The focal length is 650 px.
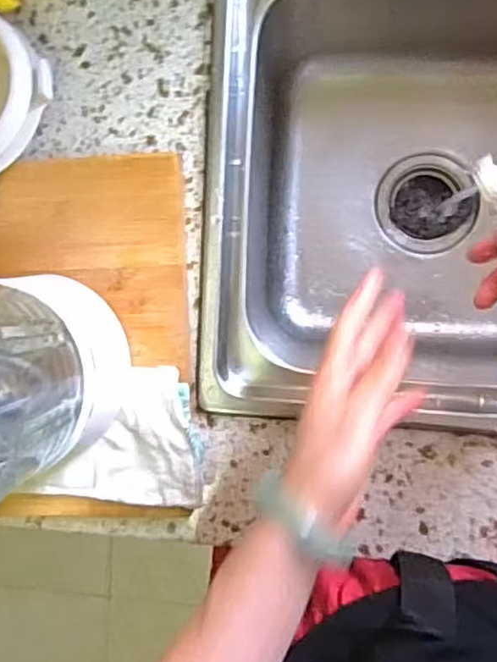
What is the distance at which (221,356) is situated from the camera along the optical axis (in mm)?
541

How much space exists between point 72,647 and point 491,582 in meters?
1.248

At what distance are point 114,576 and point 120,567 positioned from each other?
23 millimetres

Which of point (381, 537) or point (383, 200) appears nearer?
point (381, 537)

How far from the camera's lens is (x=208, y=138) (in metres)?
0.523

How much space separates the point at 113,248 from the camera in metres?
0.521

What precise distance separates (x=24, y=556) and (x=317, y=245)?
1.024 metres

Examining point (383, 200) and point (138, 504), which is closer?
point (138, 504)

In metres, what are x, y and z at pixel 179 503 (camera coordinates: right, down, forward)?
(-0.054, 0.132, 0.518)

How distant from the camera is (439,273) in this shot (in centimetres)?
71.4

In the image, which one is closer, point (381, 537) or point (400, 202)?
point (381, 537)

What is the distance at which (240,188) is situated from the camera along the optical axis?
53.8 centimetres

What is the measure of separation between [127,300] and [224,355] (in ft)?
0.306

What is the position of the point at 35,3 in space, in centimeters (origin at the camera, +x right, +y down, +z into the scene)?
(-18.2, -27.9, 52.4)

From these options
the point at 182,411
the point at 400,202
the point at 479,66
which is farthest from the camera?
the point at 400,202

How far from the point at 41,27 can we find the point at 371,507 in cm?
48.5

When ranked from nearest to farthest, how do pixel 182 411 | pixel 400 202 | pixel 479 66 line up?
pixel 182 411 → pixel 479 66 → pixel 400 202

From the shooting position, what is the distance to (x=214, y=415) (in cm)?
54.6

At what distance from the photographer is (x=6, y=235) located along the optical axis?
1.718ft

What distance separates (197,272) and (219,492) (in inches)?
7.20

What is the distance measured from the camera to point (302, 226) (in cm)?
72.2

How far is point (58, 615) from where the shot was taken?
4.711 feet

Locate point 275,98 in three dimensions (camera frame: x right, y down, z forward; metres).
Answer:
(0.029, -0.248, 0.671)
